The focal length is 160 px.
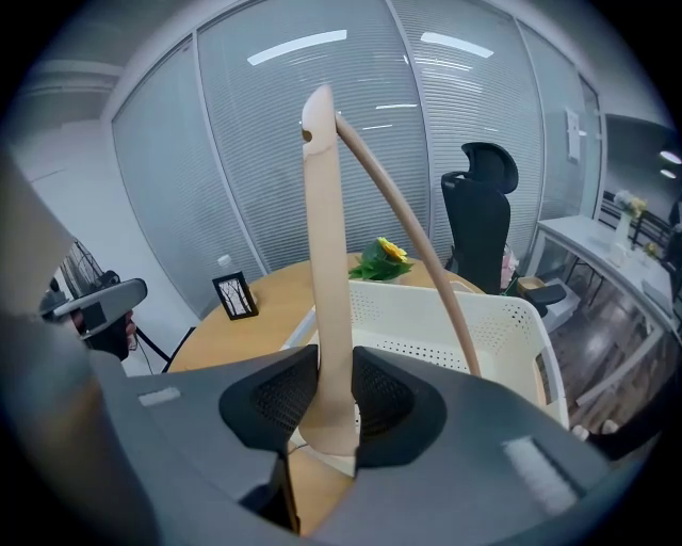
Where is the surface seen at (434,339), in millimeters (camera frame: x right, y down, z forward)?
(191, 138, 278)

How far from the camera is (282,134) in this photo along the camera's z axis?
62.0 centimetres

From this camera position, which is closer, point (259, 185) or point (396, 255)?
point (396, 255)

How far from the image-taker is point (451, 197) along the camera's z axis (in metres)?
0.55

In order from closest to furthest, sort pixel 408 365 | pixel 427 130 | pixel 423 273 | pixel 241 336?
pixel 408 365, pixel 241 336, pixel 423 273, pixel 427 130

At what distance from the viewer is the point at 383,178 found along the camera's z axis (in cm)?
8.9

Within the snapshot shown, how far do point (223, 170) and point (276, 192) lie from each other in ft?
1.11

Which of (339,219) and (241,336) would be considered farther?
(241,336)

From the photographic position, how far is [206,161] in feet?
2.14

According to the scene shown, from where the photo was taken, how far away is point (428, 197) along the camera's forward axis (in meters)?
0.76

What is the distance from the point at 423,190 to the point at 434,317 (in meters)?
0.75

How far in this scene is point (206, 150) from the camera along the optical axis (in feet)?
2.03

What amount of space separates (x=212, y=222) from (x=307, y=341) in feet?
3.44

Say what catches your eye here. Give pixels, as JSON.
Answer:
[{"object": "hanger", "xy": [325, 267]}]

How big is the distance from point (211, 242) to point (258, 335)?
34.97 inches

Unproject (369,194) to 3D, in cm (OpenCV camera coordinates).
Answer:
(15.9, -38.4, 76.9)

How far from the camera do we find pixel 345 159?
2.242ft

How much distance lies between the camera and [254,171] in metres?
0.71
